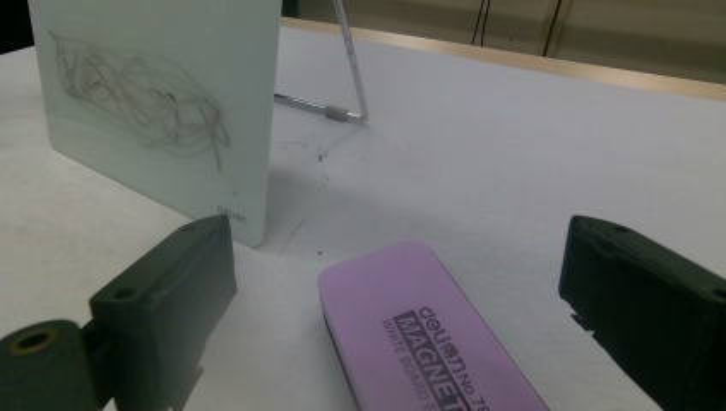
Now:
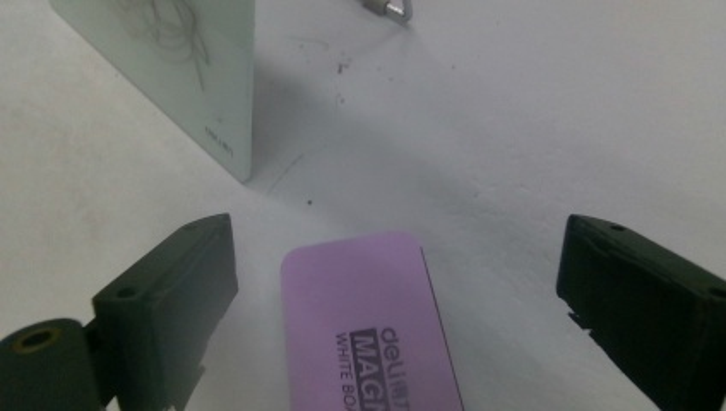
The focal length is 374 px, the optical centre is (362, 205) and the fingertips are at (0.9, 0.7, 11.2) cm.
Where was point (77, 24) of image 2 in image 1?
[82, 155]
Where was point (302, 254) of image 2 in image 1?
[334, 269]
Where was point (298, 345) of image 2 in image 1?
[350, 337]
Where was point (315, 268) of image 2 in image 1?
[349, 277]
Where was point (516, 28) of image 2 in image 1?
[447, 117]
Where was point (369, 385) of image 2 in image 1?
[422, 353]
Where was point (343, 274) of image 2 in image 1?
[373, 277]
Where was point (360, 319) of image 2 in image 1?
[398, 306]
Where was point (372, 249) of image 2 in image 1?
[392, 255]
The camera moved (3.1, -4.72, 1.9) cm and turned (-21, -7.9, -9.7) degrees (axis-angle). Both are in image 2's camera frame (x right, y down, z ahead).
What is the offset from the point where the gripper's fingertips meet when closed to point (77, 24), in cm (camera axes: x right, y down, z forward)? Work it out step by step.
Match in image 1: (82, 155)
Lens distortion: small
Corrected for the turn = (82, 155) rotated by (21, 7.9, 9.7) degrees = (147, -34)
Parallax in x = 147 - 77 = 70 px
Pixels from centre = 147 - 362 = -215 px
Depth = (focal length * move right - pixels from centre * move ahead) / parallax = (374 * 3.1 - (-215) * 1.9) / 70 = (1159.4 - (-408.5)) / 70 = 1567.9 / 70 = 22.4 cm
Right of the camera = (x - centre x) * depth / focal length = (77 - 362) * 22.4 / 374 = -17.1 cm
Down from the camera = (y - centre y) * depth / focal length = (24 - 205) * 22.4 / 374 = -10.8 cm
Offset = (right, down, depth) - fingertips = (-17.1, -10.8, 22.4) - (0.9, 0.7, 11.2) = (-18.0, -11.5, 11.2) cm
Between the fingers? no
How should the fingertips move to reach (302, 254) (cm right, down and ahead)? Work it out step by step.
Match in image 1: (334, 269)
Lens distortion: small
Corrected for the turn = (334, 269) rotated by (21, 7.9, 9.7) degrees = (387, 130)
Parallax in y = 130 - 254 = -124 px
Pixels from centre = 130 - 205 = -75 px
Depth = (focal length * move down - pixels from centre * move ahead) / parallax = (374 * (-4.72) - (-75) * 1.9) / (-124) = (-1765.28 - (-142.5)) / (-124) = -1622.78 / (-124) = 13.1 cm
Right of the camera = (x - centre x) * depth / focal length = (302 - 362) * 13.1 / 374 = -2.1 cm
Down from the camera = (y - centre y) * depth / focal length = (254 - 205) * 13.1 / 374 = 1.7 cm
Offset = (right, down, depth) - fingertips = (-2.1, 1.7, 13.1) - (0.9, 0.7, 11.2) = (-3.0, 1.0, 1.9) cm
Between the fingers? maybe
